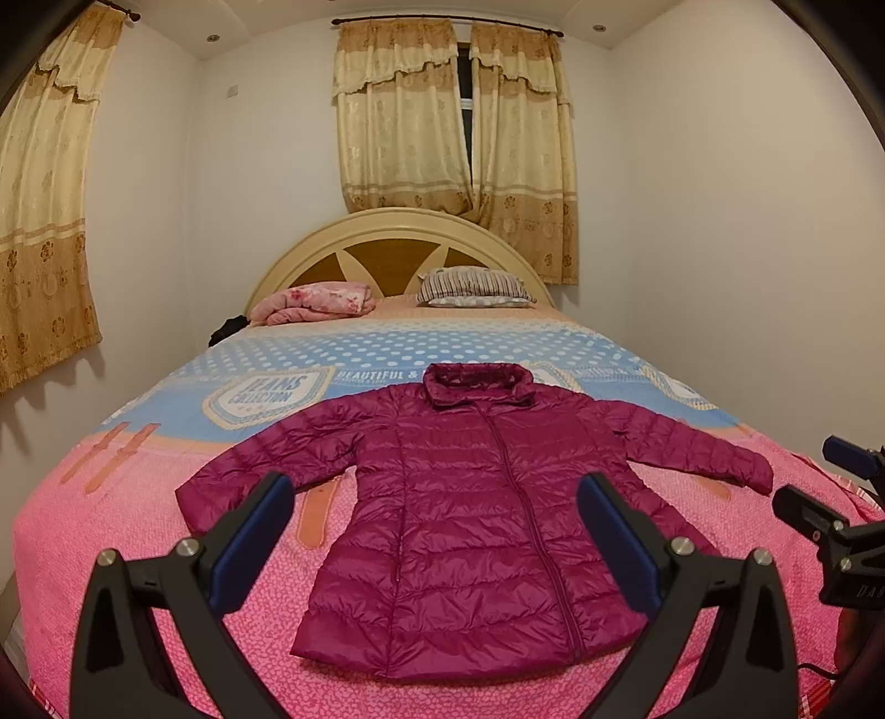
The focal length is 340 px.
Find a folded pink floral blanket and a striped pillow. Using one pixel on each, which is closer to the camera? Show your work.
Folded pink floral blanket: at (315, 302), depth: about 136.2 cm
Striped pillow: at (473, 285), depth: about 163.3 cm
Depths: 136.2 < 163.3
Answer: folded pink floral blanket
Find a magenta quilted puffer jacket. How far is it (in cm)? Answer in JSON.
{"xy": [475, 520], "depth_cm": 34.3}
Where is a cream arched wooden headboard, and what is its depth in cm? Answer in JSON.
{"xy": [398, 244], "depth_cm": 176.6}
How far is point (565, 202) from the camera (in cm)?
169.4
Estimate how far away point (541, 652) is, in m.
0.19
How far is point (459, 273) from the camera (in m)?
1.69
